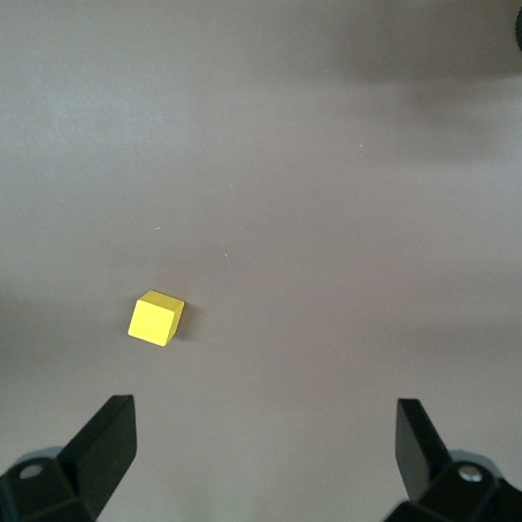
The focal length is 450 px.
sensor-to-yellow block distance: 0.554m
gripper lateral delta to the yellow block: left 0.165m
